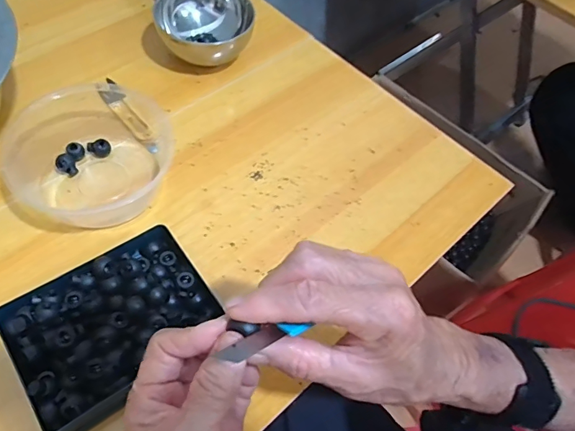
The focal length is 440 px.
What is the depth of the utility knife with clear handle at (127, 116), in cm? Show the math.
Edges: (101, 83), (158, 151)
True size ≈ 9.5 cm
Size in pixels = √((158 - 101)² + (151 - 83)²) = 89 px
Depth = focal length · true size / size in pixels = 440 · 9.5 / 89 = 47.0 cm
